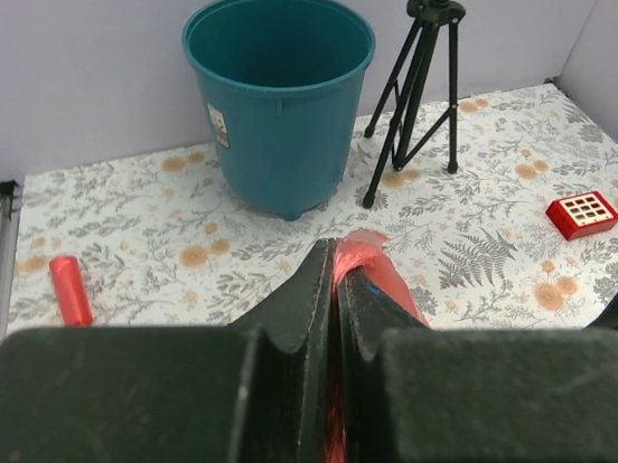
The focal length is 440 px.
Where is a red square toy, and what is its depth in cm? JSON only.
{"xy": [580, 216], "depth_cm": 72.1}
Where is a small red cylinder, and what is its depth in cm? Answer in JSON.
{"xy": [71, 292], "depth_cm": 57.9}
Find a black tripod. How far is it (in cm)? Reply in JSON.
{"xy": [431, 10], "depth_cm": 55.4}
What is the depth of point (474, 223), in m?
0.737
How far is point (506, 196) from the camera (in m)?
0.782
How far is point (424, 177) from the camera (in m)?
0.799
